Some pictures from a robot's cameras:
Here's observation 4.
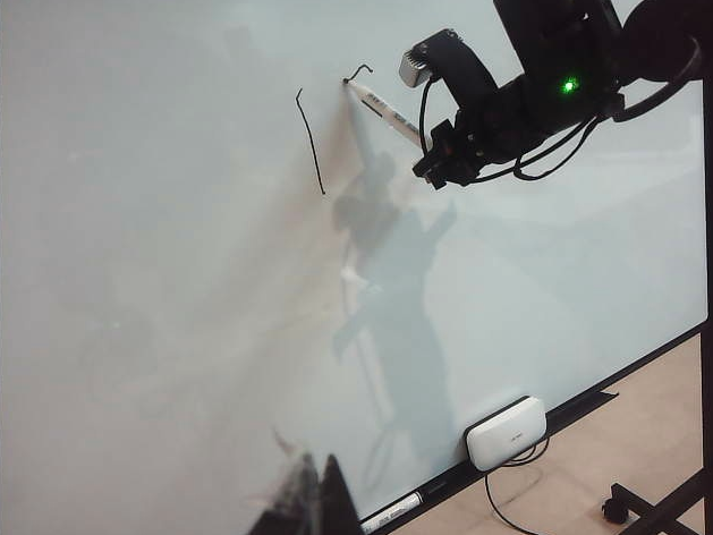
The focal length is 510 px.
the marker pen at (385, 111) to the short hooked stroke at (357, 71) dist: 5cm.
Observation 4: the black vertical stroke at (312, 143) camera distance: 54cm.
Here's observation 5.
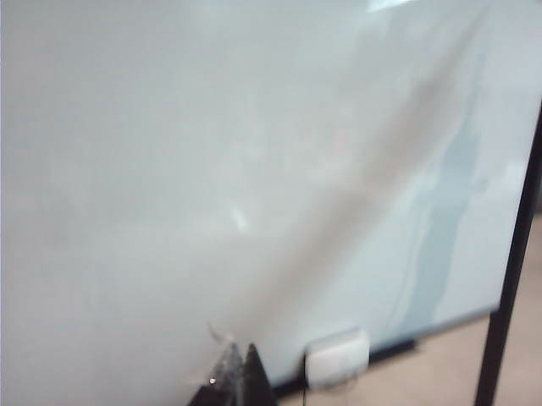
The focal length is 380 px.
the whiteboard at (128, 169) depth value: 46cm.
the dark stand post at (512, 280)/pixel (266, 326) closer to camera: Pixel (266, 326).
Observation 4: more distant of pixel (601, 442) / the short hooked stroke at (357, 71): Pixel (601, 442).
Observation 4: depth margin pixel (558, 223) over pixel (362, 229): 13cm.
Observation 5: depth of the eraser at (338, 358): 67cm.
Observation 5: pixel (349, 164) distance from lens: 61cm.
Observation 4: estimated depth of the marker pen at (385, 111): 54cm.
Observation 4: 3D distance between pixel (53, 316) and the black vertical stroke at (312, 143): 29cm.
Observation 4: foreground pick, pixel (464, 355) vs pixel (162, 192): Pixel (162, 192).
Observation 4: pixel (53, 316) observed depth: 47cm.
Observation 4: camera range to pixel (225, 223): 52cm.
